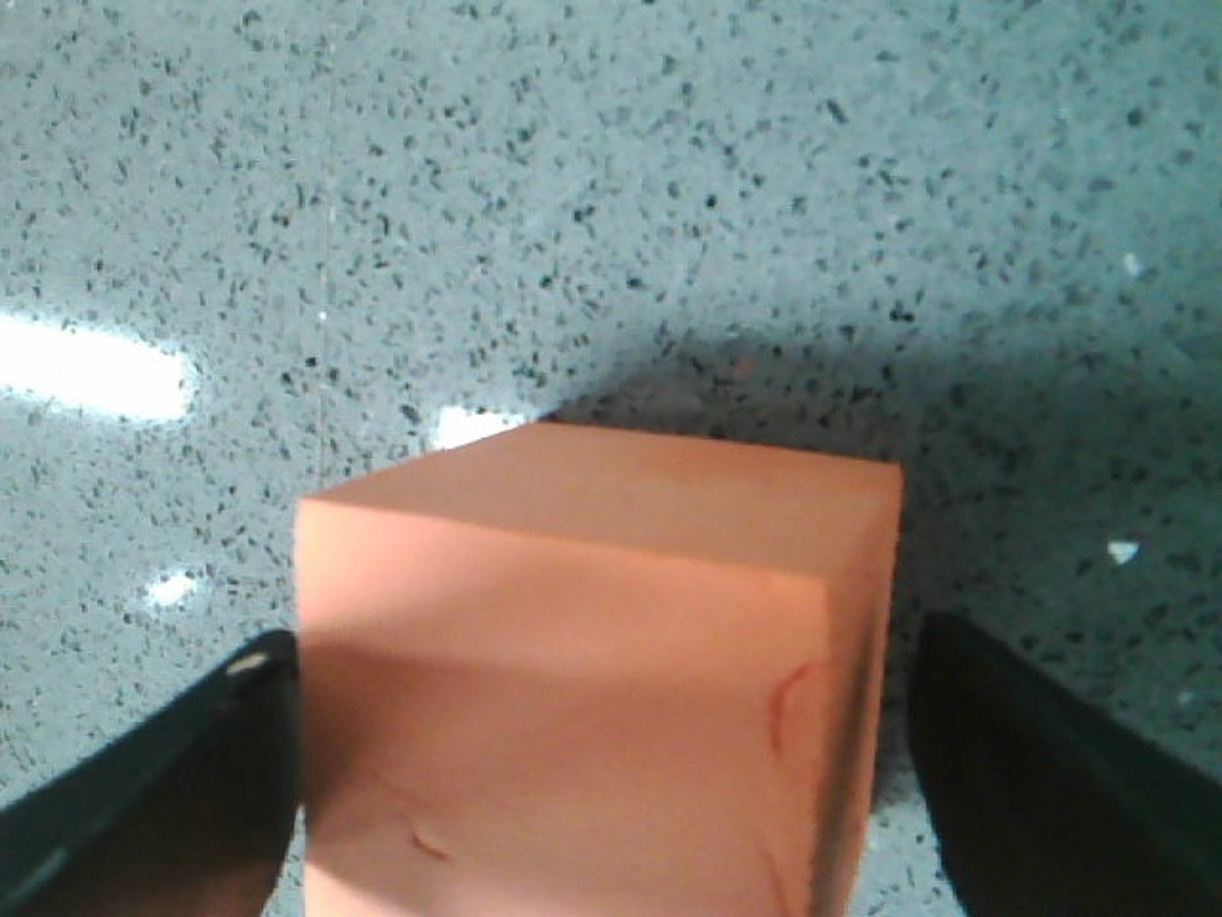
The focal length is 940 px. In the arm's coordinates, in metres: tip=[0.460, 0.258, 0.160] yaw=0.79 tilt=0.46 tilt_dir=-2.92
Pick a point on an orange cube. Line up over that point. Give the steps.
Orange cube: at (592, 648)
Going straight down, the gripper lands at: (628, 694)
Error right in the picture ≈ 0.006 m (as if seen from straight overhead; perspective puts the point's pixel left of the landing spot)
Error up in the picture ≈ 0.014 m
Picture right, in the arm's axes = (cos(yaw), sin(yaw)) = (cos(0.79), sin(0.79)) = (0.704, 0.710)
Picture up, in the arm's axes = (-sin(yaw), cos(yaw)) = (-0.710, 0.704)
Move = error right × picture right + error up × picture up = 0.006 × (0.704, 0.710) + 0.014 × (-0.710, 0.704) = (-0.006, 0.014) m
Goal = tip + move = (0.460, 0.258) + (-0.006, 0.014) = (0.454, 0.272) m
Length of the move = √((-0.006)² + 0.014²) = 0.015 m
Lined up before moving (within 0.02 m)? 0.015 < 0.02, so yes
